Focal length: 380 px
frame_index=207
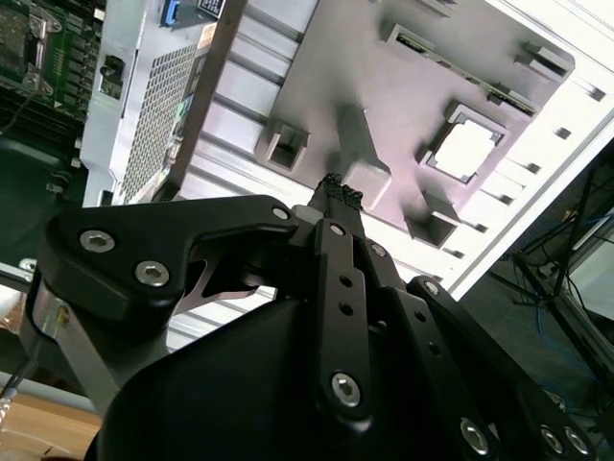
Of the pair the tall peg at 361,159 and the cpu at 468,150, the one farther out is the cpu.
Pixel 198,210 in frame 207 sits 0.097 m from the camera.
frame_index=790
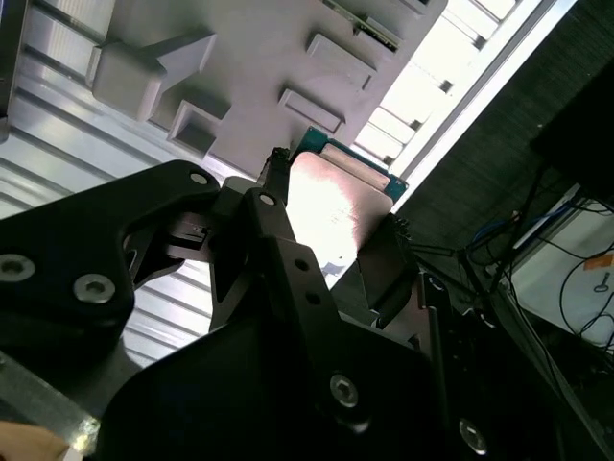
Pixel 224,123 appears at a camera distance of 0.335 m.
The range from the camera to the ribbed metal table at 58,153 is 0.361 m.
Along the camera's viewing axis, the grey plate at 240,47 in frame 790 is 0.302 m out.
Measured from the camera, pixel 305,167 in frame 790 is 0.137 m away.
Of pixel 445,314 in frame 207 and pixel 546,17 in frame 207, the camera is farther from pixel 546,17 in frame 207.
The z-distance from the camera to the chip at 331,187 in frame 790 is 0.141 m.
